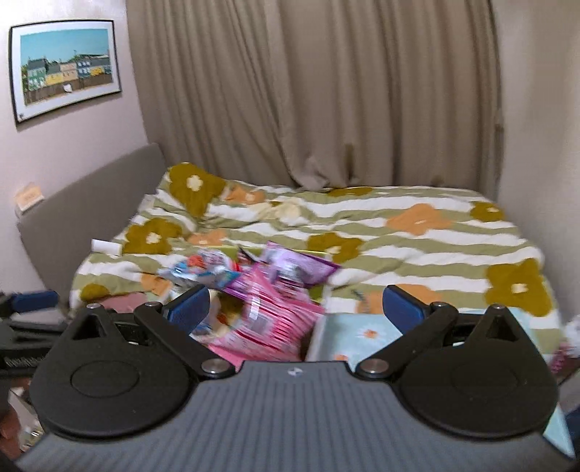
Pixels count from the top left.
which nearer the spot at pixel (x=351, y=320) vs the spot at pixel (x=274, y=55): the spot at pixel (x=351, y=320)
line length the spot at pixel (x=105, y=169) to the spot at pixel (x=269, y=165): 0.93 m
the spot at pixel (x=252, y=173) depth estimate: 1.58 m
distance from the spot at pixel (x=274, y=55) to the spot at pixel (x=351, y=320): 1.21 m
closer: the spot at pixel (x=105, y=169) or the spot at pixel (x=126, y=126): the spot at pixel (x=105, y=169)
